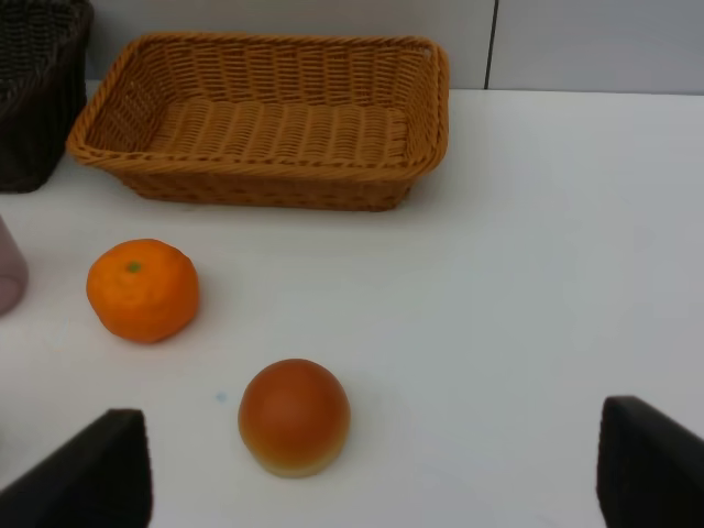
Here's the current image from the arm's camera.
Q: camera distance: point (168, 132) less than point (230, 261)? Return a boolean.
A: false
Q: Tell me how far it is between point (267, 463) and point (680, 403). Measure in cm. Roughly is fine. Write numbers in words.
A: twenty-six centimetres
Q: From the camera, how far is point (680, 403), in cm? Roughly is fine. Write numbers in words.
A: forty-two centimetres
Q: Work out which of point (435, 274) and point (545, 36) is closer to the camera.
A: point (435, 274)
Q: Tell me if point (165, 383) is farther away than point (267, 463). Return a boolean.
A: true
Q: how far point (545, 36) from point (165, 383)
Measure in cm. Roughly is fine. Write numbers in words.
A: forty-four centimetres
